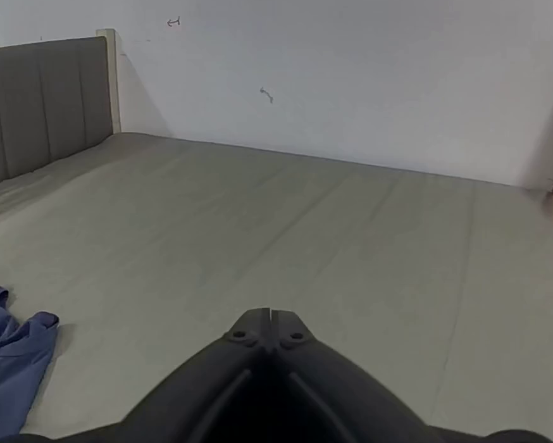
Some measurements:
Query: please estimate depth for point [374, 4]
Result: 0.831 metres
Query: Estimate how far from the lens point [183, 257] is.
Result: 0.578 metres
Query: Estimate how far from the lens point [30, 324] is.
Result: 0.387 metres
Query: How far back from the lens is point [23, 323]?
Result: 0.403 metres
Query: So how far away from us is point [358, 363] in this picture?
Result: 0.408 metres
